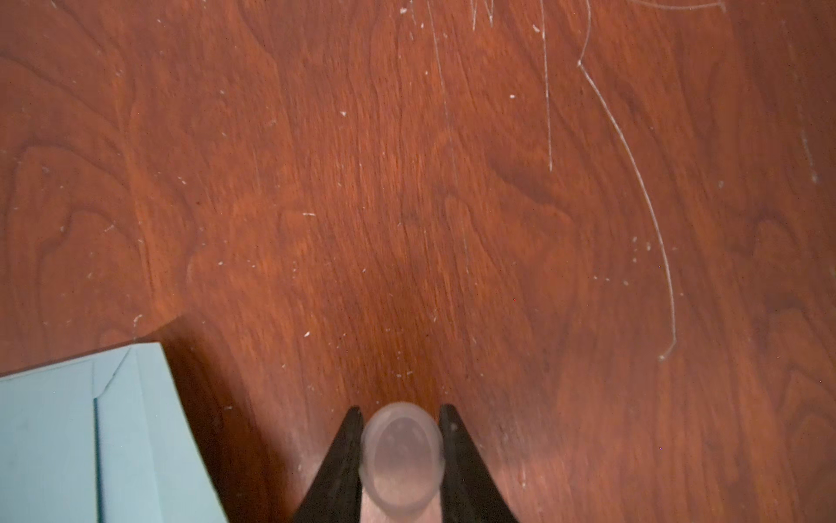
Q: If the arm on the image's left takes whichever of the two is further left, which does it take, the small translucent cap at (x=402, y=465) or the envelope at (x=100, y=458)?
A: the envelope
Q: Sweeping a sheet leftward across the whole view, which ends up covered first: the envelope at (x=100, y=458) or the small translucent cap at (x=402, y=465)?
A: the small translucent cap
